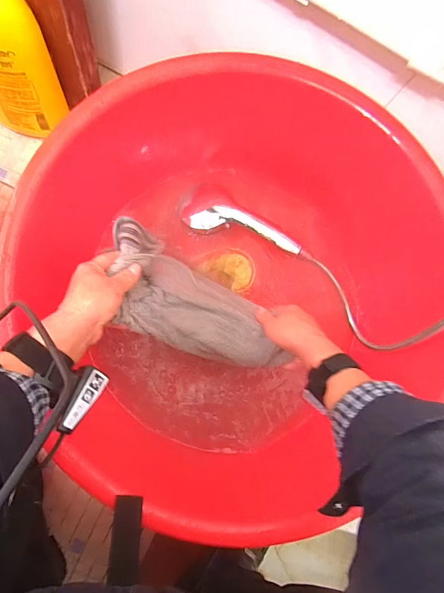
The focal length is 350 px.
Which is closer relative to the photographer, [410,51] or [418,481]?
[418,481]

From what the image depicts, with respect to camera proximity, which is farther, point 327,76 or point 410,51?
point 327,76

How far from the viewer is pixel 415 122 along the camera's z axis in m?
0.50

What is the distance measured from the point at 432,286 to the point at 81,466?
0.53m

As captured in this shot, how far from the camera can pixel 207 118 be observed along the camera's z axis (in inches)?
22.09

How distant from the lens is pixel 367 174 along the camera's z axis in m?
0.56

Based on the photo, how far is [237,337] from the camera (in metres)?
0.50

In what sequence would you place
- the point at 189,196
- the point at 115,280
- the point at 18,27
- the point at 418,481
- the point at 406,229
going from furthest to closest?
1. the point at 189,196
2. the point at 406,229
3. the point at 18,27
4. the point at 115,280
5. the point at 418,481

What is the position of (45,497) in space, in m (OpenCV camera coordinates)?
(-0.285, 0.325, 0.512)

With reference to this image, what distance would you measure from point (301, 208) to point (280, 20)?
27.1 centimetres

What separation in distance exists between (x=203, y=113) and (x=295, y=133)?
14.8 cm

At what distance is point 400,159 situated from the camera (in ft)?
1.70

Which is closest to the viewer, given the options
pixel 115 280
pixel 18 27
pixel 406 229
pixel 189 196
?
pixel 115 280

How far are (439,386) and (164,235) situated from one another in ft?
1.50

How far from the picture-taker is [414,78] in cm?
46.4

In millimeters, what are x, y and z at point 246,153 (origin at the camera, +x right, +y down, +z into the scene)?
(39, -238, 614)

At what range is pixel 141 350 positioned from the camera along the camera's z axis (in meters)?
0.55

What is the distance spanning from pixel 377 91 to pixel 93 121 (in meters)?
0.37

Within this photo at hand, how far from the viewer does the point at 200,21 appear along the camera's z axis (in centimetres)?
52.0

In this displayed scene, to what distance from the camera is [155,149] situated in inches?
21.44

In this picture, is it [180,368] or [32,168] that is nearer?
[32,168]

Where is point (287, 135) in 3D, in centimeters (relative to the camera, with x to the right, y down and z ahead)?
(10.1, -25.2, 58.5)

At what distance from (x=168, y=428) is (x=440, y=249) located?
1.561ft
